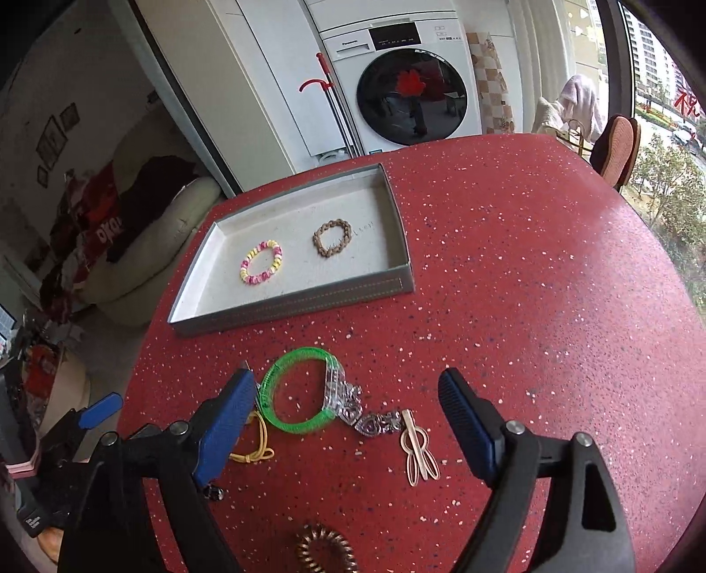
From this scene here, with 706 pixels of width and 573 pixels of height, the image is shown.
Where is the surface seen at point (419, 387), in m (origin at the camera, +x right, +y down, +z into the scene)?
(0.054, 0.064, 0.188)

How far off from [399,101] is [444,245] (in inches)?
41.64

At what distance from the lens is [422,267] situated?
0.253 meters

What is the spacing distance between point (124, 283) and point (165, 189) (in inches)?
18.63

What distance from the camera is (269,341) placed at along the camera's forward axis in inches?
10.19

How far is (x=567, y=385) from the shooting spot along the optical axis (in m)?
0.144

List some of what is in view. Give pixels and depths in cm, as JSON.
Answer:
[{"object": "red table", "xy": [529, 287], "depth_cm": 20.1}, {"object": "tray", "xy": [308, 303], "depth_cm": 23.9}]

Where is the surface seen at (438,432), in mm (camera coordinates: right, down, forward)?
(64, 90, 163)

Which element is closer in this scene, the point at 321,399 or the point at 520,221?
the point at 321,399

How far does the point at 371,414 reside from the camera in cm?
18.5

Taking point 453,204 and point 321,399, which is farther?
point 453,204

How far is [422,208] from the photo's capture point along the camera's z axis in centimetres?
30.5

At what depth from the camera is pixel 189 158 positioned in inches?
43.58

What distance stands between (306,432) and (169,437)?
5.58 inches

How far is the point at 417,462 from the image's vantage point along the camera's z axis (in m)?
0.155

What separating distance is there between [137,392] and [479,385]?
413 millimetres

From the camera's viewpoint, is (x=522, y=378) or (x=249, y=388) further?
(x=522, y=378)

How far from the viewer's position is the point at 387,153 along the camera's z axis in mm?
432
